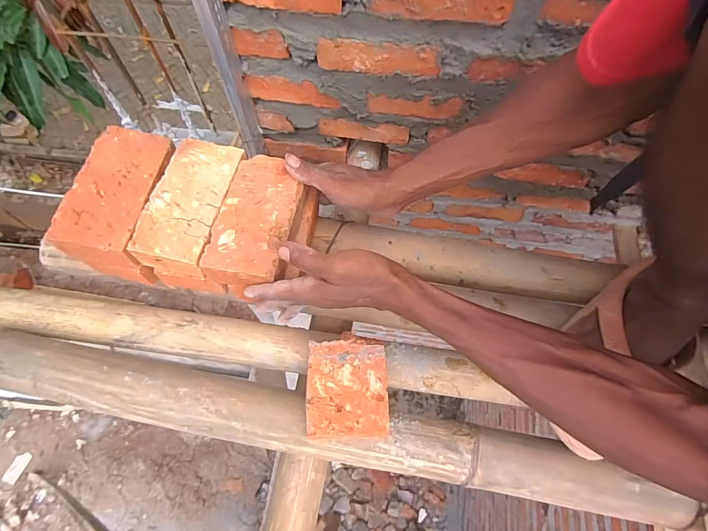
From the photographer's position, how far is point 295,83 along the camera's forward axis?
54.0 cm

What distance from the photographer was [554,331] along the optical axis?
0.309 meters

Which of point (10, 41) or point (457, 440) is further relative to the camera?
point (10, 41)

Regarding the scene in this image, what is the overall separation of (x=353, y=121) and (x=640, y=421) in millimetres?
503

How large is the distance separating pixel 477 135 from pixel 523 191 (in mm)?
341

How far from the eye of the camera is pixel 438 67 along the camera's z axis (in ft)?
1.581

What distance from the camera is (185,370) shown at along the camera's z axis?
1.374 ft

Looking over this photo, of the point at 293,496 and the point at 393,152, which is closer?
the point at 293,496

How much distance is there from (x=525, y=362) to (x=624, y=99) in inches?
9.62

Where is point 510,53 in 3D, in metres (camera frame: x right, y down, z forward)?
(0.186, -0.252, 0.453)

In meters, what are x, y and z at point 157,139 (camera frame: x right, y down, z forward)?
(-0.233, -0.149, 0.452)

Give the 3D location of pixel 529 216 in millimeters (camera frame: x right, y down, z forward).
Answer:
(340, -96, 740)

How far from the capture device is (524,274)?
492 millimetres

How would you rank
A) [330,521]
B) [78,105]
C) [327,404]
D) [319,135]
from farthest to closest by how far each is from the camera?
[330,521], [78,105], [319,135], [327,404]

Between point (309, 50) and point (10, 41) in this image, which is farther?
point (10, 41)

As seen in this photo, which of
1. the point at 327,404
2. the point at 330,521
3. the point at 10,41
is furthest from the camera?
the point at 330,521

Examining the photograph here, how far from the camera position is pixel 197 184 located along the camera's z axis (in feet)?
1.394

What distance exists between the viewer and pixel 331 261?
32.8 cm

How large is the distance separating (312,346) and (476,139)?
0.269 meters

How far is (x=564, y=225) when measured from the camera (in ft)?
2.468

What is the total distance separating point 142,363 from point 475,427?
1.213 feet

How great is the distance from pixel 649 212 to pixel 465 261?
0.829 feet

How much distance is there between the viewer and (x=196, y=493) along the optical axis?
2.269 m
